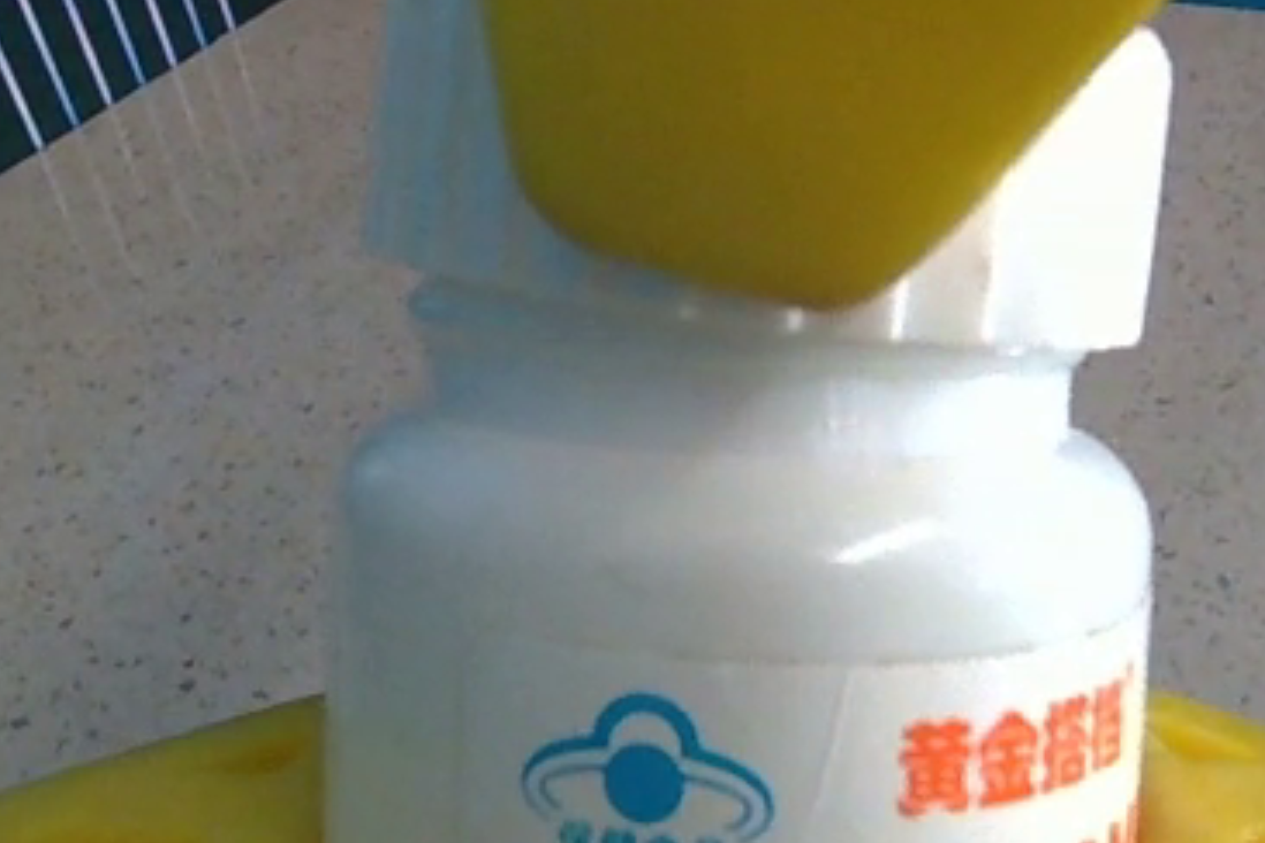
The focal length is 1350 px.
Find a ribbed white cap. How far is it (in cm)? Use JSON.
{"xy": [1048, 267], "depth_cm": 6.4}
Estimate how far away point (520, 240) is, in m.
0.061
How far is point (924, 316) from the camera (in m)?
0.061
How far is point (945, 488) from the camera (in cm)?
6.2
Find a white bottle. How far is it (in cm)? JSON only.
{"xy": [734, 737], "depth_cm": 5.7}
